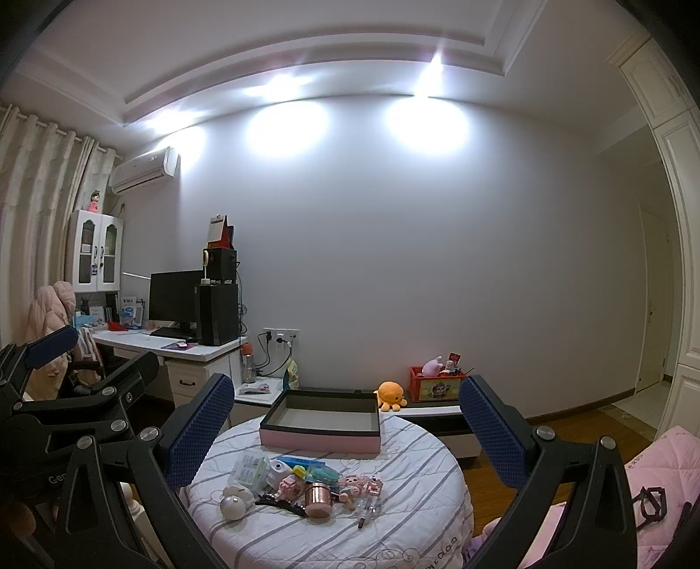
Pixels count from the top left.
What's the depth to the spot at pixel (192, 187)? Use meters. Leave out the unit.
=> 1.81
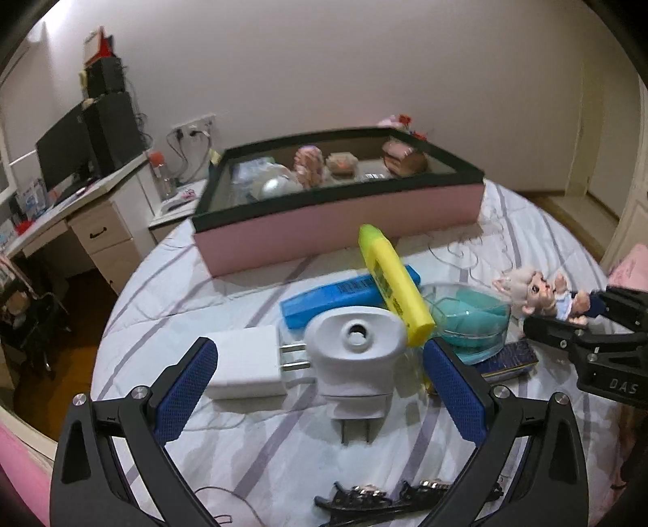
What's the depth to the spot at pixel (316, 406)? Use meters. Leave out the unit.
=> 0.12
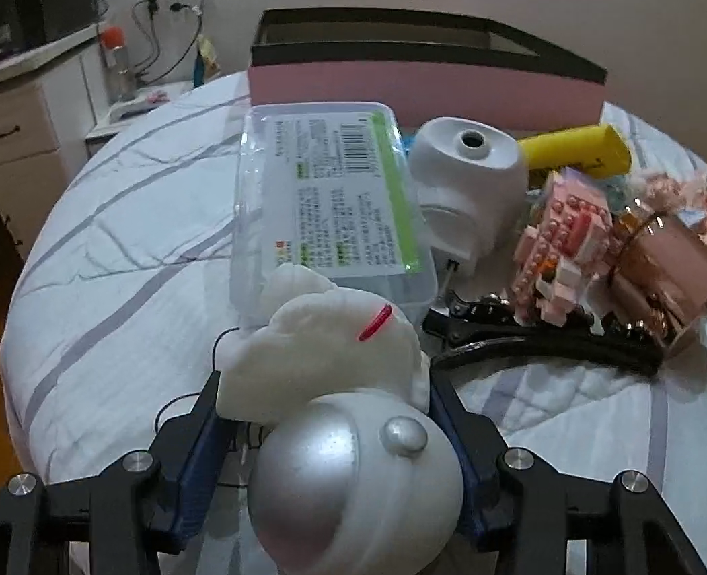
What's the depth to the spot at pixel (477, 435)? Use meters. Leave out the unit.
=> 0.08
